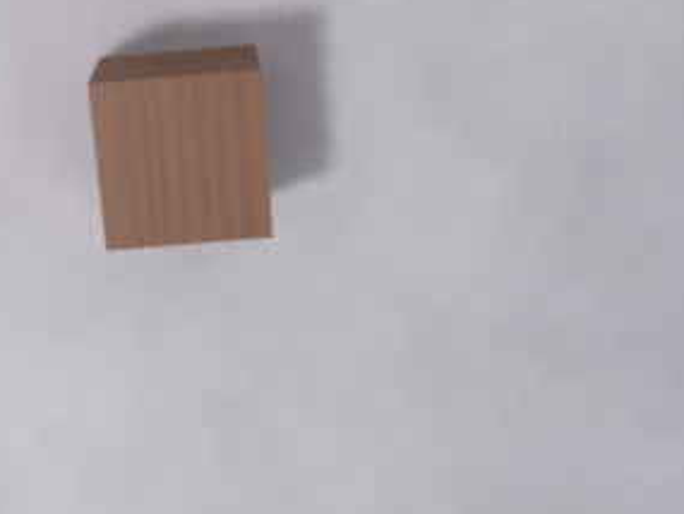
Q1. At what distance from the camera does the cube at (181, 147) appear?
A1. about 0.385 metres

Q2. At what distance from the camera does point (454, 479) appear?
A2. about 0.479 metres

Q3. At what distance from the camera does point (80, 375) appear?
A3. about 0.454 metres

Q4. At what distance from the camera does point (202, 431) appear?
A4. about 0.465 metres

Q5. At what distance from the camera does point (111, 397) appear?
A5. about 0.458 metres

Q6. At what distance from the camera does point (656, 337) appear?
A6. about 0.471 metres

